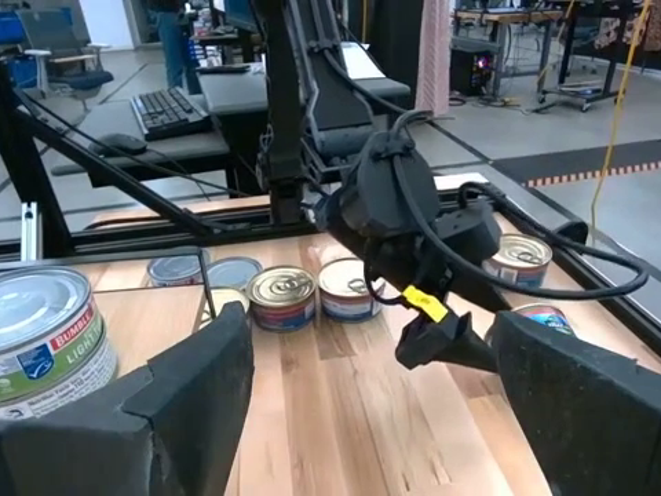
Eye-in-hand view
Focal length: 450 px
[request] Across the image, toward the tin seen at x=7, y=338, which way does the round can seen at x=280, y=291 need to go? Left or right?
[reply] left
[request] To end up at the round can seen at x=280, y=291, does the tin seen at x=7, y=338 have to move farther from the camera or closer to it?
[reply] farther
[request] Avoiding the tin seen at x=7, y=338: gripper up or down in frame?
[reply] up
